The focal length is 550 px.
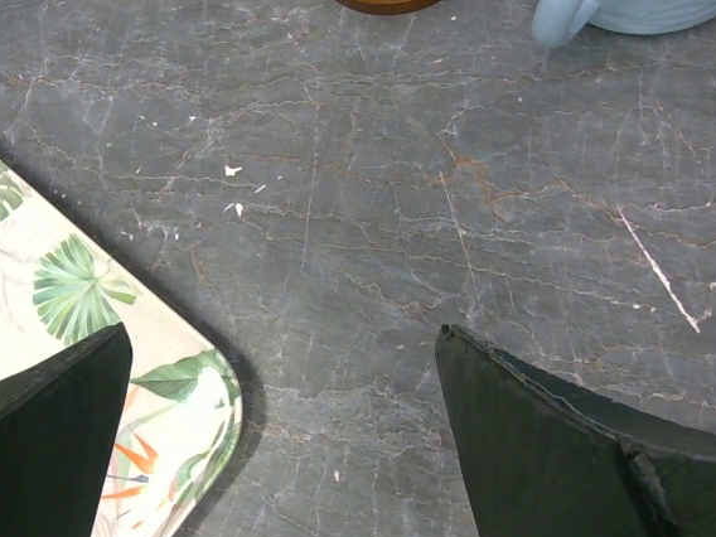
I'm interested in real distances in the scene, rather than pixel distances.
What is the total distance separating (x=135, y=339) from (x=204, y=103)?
152 millimetres

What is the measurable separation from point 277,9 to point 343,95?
0.076 metres

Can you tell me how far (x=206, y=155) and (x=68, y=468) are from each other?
25.4 cm

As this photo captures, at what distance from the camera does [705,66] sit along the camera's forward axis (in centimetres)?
29.8

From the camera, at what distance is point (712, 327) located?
27.5 centimetres

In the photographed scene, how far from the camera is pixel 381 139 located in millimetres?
314

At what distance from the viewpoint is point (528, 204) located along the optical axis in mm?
296

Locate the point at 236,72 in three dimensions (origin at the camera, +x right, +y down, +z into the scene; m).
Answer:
(-0.076, -0.123, 0.335)

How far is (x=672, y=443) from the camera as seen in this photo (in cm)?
7.6

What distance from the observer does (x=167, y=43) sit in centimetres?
34.6

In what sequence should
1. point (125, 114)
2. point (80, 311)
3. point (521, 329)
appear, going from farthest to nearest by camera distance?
point (125, 114) → point (80, 311) → point (521, 329)

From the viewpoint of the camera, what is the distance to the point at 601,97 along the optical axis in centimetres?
30.2

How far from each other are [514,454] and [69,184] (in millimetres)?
331

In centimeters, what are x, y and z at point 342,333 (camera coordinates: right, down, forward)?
(-0.9, 3.5, 29.7)

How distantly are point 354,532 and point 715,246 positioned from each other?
0.733 ft

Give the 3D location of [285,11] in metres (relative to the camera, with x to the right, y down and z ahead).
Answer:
(-0.046, -0.160, 0.338)

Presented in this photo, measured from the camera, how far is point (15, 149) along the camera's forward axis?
13.72 inches

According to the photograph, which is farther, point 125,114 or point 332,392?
point 125,114

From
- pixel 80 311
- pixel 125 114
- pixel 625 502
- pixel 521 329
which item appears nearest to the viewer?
pixel 625 502

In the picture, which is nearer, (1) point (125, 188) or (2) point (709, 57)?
(2) point (709, 57)

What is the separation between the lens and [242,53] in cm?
33.7

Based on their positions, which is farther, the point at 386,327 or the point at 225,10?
the point at 225,10

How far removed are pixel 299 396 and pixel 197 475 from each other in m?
0.071
